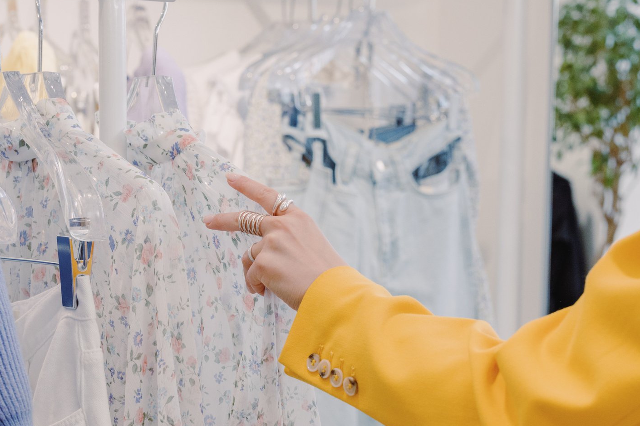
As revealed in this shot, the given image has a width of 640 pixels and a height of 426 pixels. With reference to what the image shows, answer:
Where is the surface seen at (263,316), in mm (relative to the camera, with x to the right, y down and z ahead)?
(-55, 102, 981)

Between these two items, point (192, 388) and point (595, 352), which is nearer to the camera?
point (595, 352)

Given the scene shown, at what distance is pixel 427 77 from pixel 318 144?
276mm

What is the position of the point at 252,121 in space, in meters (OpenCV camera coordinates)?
(-0.12, -0.16, 1.73)

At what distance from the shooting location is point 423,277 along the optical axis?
1.73m

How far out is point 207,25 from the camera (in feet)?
6.71

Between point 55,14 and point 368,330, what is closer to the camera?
point 368,330

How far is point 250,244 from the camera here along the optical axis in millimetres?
1025

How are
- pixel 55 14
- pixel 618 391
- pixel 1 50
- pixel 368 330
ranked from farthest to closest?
pixel 55 14
pixel 1 50
pixel 368 330
pixel 618 391

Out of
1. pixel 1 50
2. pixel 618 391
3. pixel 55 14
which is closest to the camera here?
pixel 618 391

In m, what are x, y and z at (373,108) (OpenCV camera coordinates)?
(0.10, -0.19, 1.84)

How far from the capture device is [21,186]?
3.44 ft

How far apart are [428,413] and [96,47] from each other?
1.19 meters

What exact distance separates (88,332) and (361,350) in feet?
0.83

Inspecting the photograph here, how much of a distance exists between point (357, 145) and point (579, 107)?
53cm

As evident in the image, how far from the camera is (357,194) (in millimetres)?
1676

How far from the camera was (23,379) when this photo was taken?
78 cm

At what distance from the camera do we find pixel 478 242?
2122 mm

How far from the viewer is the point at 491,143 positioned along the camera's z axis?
211 cm

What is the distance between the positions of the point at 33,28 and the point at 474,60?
913 millimetres

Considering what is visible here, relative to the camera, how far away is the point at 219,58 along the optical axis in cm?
188

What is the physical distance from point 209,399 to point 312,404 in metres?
0.12

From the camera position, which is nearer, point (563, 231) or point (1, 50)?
point (1, 50)
